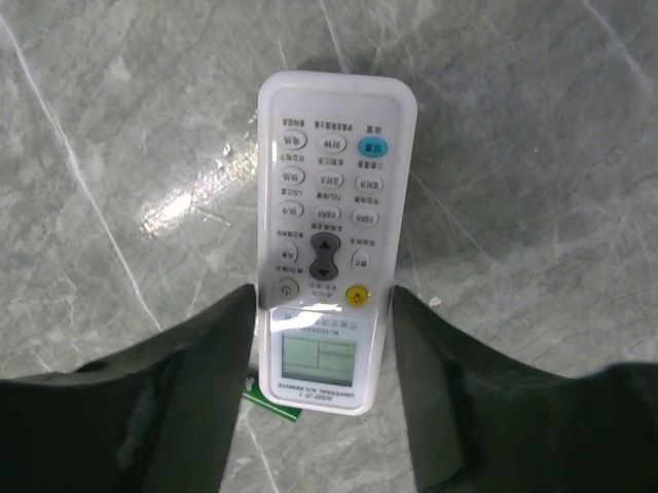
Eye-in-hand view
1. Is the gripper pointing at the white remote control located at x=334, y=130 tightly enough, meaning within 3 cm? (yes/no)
No
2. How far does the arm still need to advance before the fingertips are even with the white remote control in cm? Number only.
2.6
